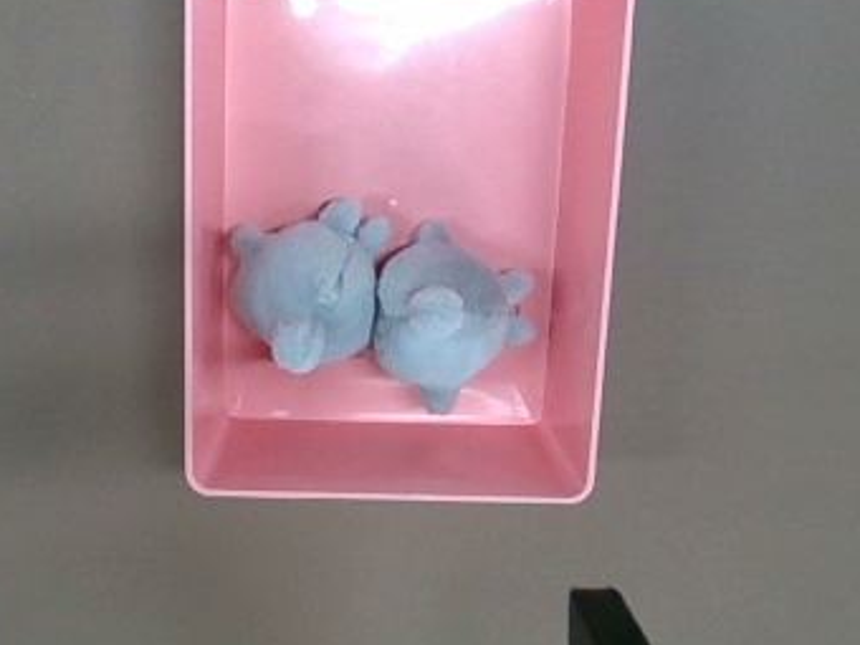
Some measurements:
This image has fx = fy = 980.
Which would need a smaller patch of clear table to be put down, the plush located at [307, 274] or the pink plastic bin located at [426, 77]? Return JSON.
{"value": "the plush"}
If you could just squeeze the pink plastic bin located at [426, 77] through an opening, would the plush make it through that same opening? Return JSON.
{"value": "yes"}
